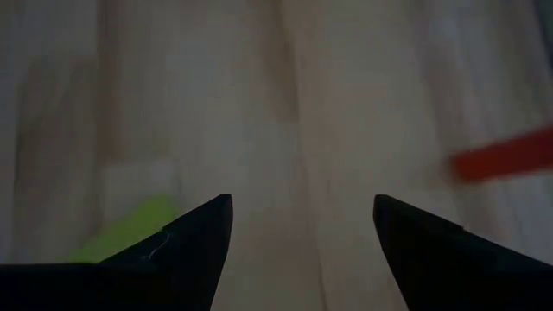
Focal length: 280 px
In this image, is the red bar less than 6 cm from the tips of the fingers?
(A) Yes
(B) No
B
